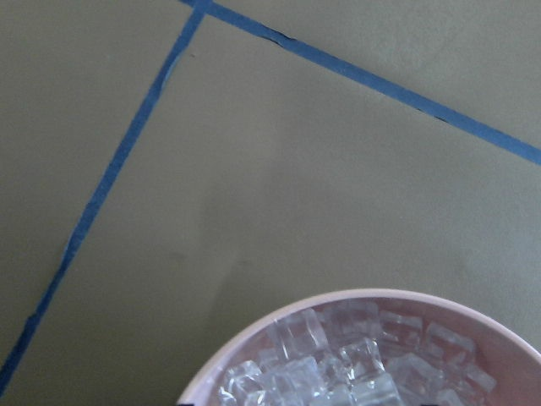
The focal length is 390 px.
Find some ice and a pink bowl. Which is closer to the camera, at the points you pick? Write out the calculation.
Ice: pixel (297, 336), depth ~ 21.9 cm
Pink bowl: pixel (505, 357), depth ~ 18.8 cm
Compare the depths: 18.8 < 21.9
Answer: pink bowl
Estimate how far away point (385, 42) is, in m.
0.28
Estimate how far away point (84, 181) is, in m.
0.28
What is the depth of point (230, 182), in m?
0.28
